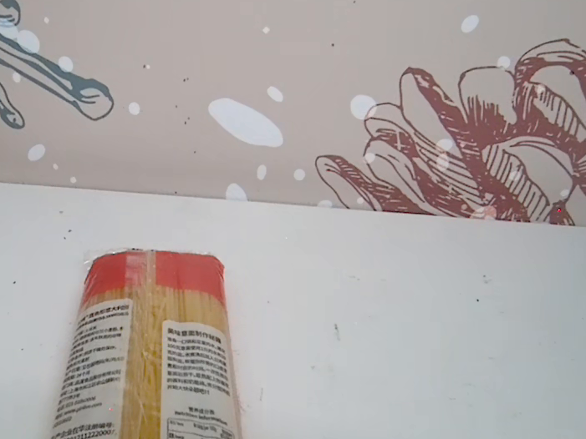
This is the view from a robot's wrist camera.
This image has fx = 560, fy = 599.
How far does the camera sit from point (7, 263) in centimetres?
35.4 cm
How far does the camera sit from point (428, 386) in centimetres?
31.8 cm
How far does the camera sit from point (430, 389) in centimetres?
31.7 cm
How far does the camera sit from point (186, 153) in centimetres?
49.3 cm
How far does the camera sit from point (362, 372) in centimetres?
31.9 cm
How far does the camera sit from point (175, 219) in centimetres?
43.5 cm
